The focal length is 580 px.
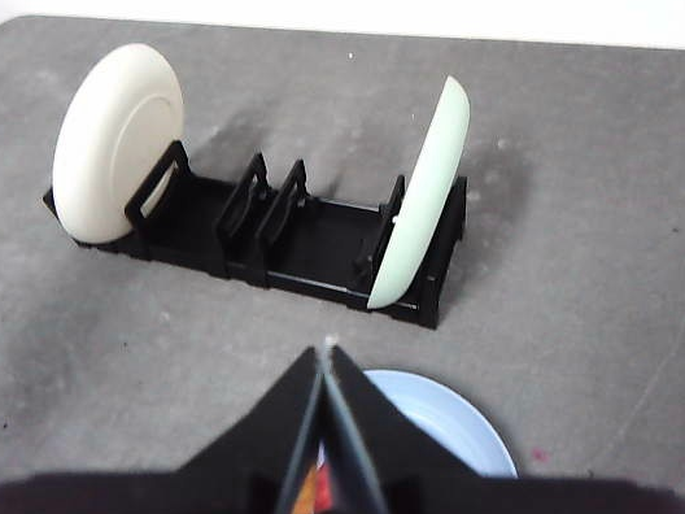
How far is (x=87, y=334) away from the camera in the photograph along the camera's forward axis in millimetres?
564

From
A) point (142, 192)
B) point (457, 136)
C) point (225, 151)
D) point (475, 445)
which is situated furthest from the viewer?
point (225, 151)

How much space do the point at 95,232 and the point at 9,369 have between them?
154 millimetres

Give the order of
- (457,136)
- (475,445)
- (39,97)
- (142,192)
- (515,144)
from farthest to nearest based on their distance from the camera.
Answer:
(39,97)
(515,144)
(142,192)
(475,445)
(457,136)

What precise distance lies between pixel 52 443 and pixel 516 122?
564 millimetres

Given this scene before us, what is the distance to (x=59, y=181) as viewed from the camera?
48.3 centimetres

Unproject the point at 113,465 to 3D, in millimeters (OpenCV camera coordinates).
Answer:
(-189, 172, 483)

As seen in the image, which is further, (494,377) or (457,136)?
(494,377)

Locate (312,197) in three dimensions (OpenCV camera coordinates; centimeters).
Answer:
(-3.2, -6.1, 60.3)

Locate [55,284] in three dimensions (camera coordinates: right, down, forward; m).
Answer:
(-0.301, 0.029, 0.607)

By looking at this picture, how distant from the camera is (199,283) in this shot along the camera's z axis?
585 mm

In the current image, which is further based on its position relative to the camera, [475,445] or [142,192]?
[142,192]

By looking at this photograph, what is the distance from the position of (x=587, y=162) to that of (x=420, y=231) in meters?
0.303

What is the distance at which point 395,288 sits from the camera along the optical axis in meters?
0.436

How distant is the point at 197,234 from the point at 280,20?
1.290ft

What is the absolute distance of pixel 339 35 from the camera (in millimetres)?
807

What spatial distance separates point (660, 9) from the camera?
667mm

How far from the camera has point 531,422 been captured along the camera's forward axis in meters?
0.464

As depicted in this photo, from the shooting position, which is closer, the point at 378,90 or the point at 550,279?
the point at 550,279

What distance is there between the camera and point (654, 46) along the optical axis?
702mm

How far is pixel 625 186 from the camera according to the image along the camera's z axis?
1.925ft

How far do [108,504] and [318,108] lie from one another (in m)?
0.699

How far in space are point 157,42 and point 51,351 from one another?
50.9cm
